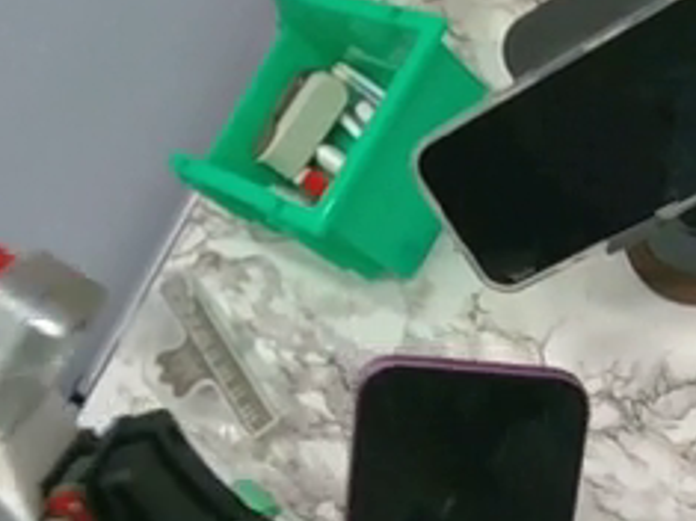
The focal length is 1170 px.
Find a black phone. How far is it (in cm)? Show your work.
Position in the image: (617, 137)
Edges: (569, 57), (650, 218)
Apparent size = √((650 - 569)² + (218 - 57)²) = 180 px
Physical size ≈ 7.0 cm
Depth = focal length × physical size / apparent size = 1170 × 7.0 / 180 = 45.5 cm
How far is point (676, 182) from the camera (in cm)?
45.4
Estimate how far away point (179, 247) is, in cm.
73.2
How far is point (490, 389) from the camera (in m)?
0.339
